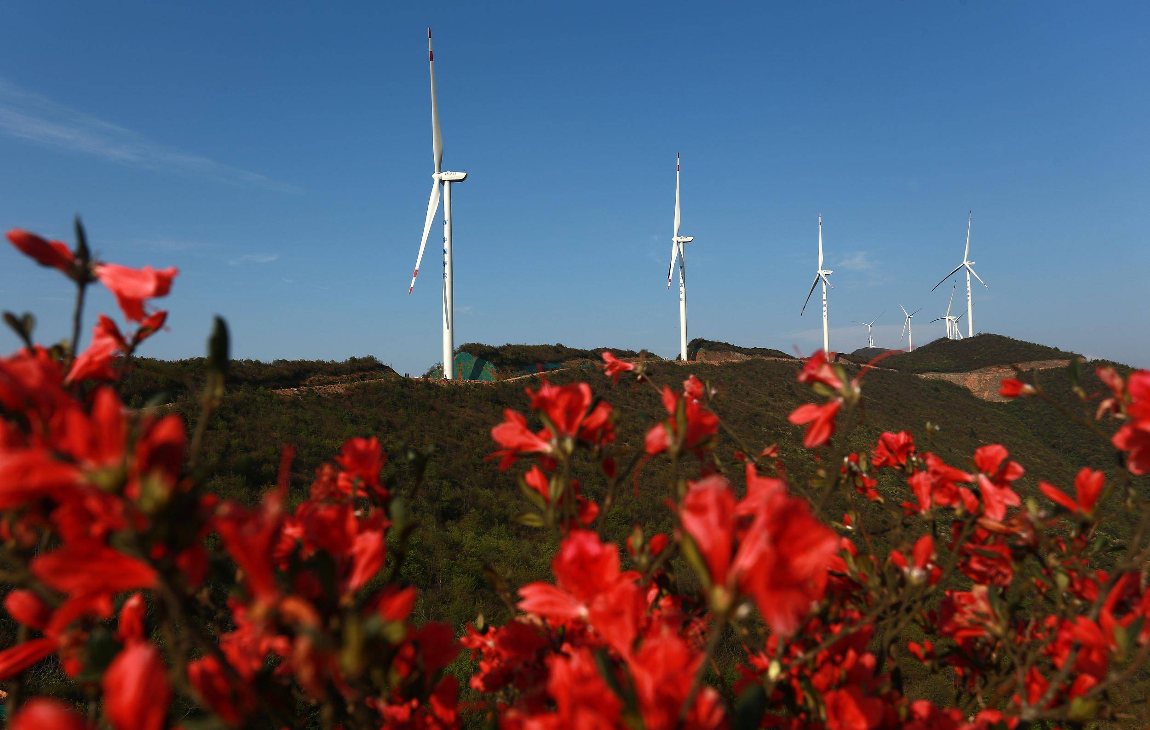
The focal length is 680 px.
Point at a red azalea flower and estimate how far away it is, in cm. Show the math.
Location: (782, 553)
Endpoints: (751, 464), (795, 630)
Span in pixels = √((795 − 751)² + (630 − 464)²) = 172 px
Real span ≈ 6.0 cm
Depth = focal length × real span ÷ span in pixels = 680 × 6.0 ÷ 172 = 23.7 cm
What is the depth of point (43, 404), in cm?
24.3
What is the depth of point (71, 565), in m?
0.236
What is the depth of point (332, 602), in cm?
24.7
